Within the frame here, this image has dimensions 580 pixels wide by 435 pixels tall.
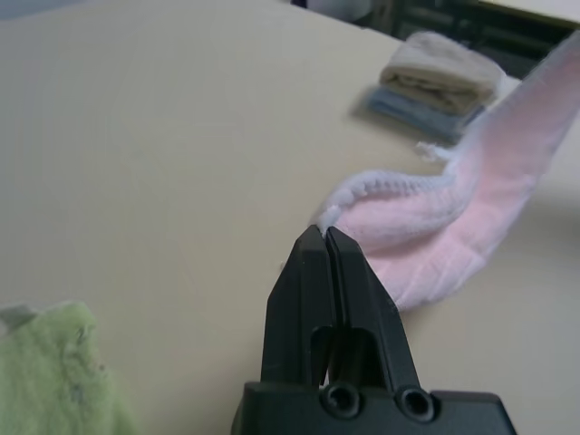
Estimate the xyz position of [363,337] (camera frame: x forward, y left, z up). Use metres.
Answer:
(0.083, -0.017, -0.028)

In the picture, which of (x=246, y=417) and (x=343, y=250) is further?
(x=343, y=250)

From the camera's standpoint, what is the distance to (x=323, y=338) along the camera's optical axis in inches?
3.34

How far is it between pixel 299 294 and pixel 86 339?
279 mm

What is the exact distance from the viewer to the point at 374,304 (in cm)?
9.1

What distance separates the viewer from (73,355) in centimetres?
28.5

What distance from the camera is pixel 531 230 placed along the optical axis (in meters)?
0.417

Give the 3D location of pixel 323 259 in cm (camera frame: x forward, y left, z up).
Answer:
(10.5, -1.0, -1.2)

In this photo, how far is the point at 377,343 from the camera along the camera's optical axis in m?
0.080

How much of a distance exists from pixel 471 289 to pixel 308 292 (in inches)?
12.92

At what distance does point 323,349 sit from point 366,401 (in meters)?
0.025

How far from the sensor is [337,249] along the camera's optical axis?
0.362 feet

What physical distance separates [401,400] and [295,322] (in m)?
0.030

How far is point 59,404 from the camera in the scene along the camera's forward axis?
0.261m

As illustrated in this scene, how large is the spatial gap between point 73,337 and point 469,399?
0.322 meters

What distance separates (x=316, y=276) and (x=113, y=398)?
249 mm

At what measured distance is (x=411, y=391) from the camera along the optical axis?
0.064 m

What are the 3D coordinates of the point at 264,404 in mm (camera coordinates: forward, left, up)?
(59, 4, -31)

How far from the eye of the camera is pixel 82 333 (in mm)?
300
